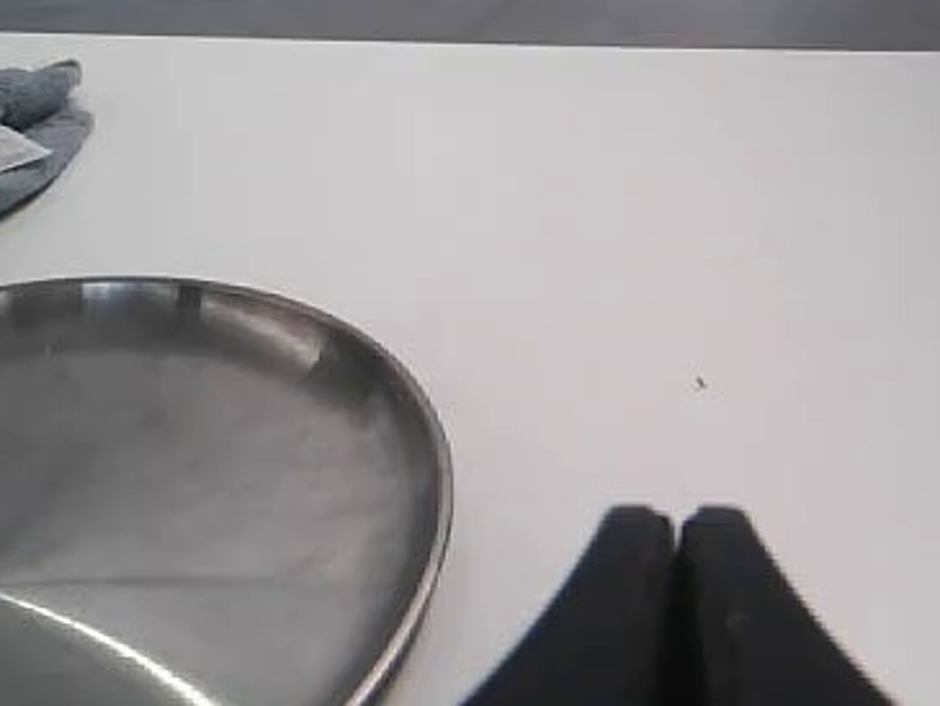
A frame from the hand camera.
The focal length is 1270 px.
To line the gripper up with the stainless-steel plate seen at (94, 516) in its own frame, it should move 16.3 cm left and 11.2 cm down.
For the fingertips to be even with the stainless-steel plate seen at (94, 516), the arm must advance 22.6 cm.
